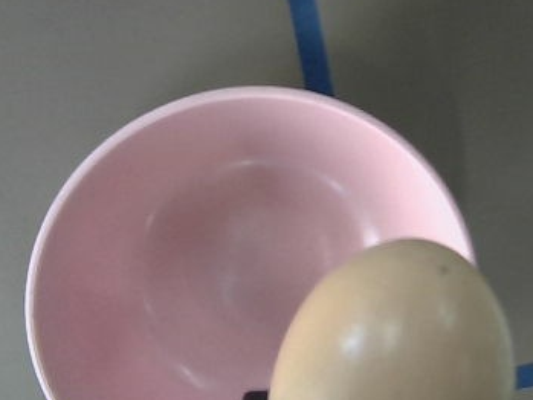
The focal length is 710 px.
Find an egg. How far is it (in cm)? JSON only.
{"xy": [394, 376], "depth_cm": 11.7}
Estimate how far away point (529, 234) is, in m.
0.25
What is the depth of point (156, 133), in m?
0.19
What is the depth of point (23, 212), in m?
0.24
